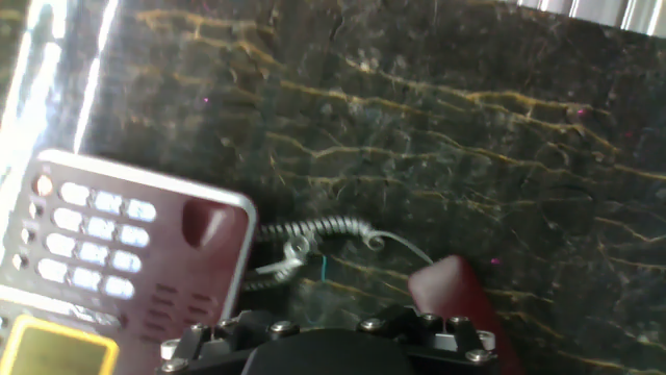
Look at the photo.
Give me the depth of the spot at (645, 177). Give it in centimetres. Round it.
35 cm.

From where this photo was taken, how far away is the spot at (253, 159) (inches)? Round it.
14 in.

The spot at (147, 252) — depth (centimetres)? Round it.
32 cm.

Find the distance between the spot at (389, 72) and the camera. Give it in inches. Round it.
14 in.

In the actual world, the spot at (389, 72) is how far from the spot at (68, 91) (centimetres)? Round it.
25 cm.

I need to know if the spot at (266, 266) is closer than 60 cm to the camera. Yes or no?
Yes.

